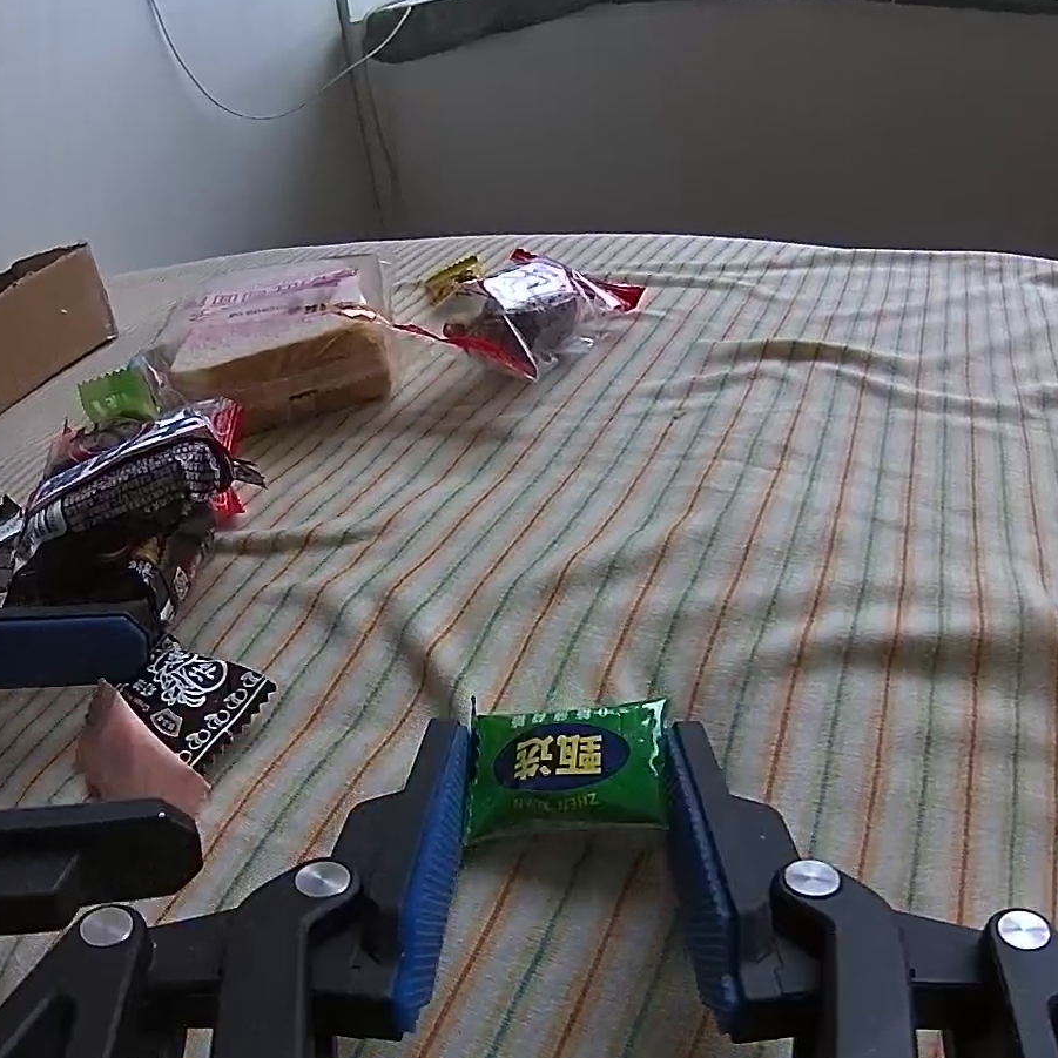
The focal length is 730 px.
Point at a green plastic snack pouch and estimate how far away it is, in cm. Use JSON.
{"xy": [587, 768], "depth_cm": 11.3}
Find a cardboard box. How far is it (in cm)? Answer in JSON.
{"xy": [20, 307], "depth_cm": 30.9}
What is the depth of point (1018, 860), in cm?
9.6
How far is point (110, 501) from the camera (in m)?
0.15
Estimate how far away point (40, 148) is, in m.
0.43
